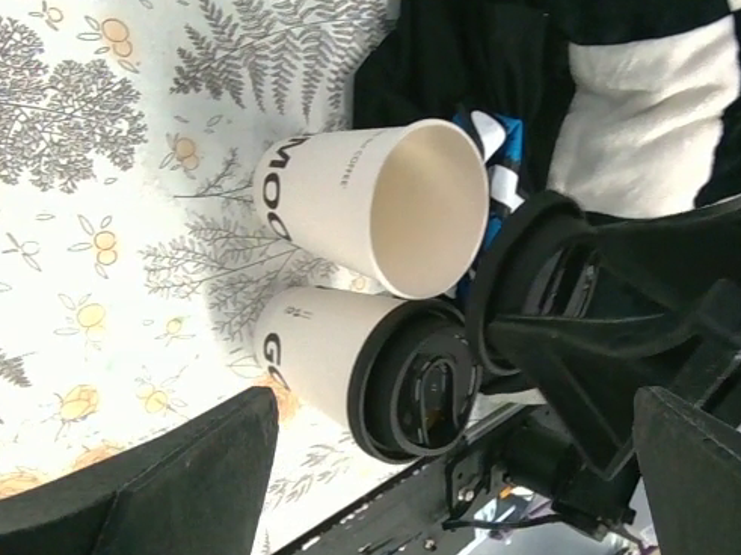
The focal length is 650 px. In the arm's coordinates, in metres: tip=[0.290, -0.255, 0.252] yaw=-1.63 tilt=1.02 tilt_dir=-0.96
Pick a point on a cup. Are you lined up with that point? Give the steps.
Cup: pixel (400, 213)
Going straight down, the gripper lands at: (45, 247)
Error right in the picture ≈ 0.162 m
Error up in the picture ≈ 0.001 m
Picture right, in the arm's axes = (cos(yaw), sin(yaw)) = (cos(-1.63), sin(-1.63)) = (-0.059, -0.998)
Picture up, in the arm's axes = (-sin(yaw), cos(yaw)) = (0.998, -0.059)
Move = error right * picture right + error up * picture up = 0.162 * (-0.059, -0.998) + 0.001 * (0.998, -0.059) = (-0.009, -0.162) m
Goal = tip + move = (0.290, -0.255) + (-0.009, -0.162) = (0.281, -0.417) m
Length of the move = sqrt((-0.009)^2 + (-0.162)^2) = 0.162 m
Lined up (within 0.02 m)? 0.162 >= 0.02, so no
